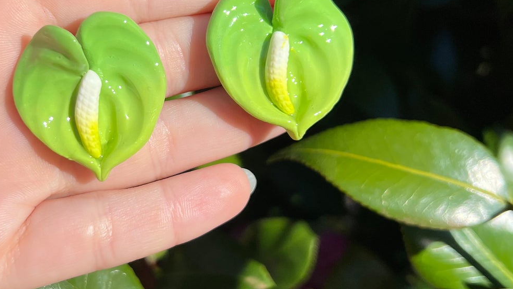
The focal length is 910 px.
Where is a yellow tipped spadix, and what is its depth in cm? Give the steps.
Location: (89, 113)
Edge pixels: (88, 70), (92, 157)
Size in pixels = √((92 − 88)² + (157 − 70)²) = 87 px
Real size ≈ 1.9 cm
Depth = focal length × real size / size in pixels = 910 × 1.9 / 87 = 19.9 cm
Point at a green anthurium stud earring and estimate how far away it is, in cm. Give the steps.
Location: (90, 90)
Edge pixels: (80, 25), (106, 175)
Size in pixels = √((106 − 80)² + (175 − 25)²) = 152 px
Real size ≈ 3.5 cm
Depth = focal length × real size / size in pixels = 910 × 3.5 / 152 = 21.0 cm
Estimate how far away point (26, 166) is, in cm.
21.1
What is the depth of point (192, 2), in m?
0.220
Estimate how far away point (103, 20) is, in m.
0.210
